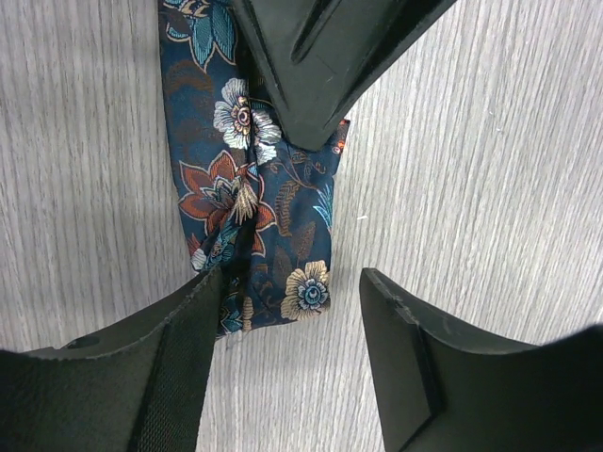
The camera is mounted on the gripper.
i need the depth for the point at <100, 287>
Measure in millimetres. 151 millimetres.
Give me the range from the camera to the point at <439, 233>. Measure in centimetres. 16.8 centimetres.
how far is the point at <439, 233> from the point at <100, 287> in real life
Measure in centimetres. 14.8 centimetres.
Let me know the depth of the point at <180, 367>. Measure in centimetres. 9.1 centimetres.
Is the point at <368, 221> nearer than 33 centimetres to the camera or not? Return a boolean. True
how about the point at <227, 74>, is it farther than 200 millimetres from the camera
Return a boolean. False
